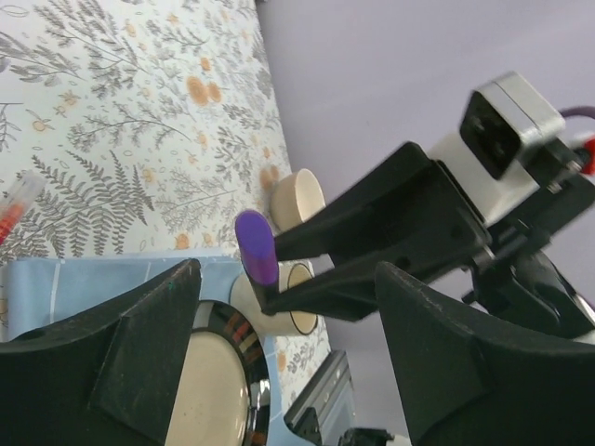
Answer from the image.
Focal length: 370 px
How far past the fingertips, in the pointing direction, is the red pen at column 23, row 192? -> 0.100 metres
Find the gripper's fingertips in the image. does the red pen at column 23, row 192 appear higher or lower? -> higher
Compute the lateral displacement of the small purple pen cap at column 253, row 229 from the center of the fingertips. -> left: 0.015 metres
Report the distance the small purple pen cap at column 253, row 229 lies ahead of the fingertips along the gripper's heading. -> 0.019 metres
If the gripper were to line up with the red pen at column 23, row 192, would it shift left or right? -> left
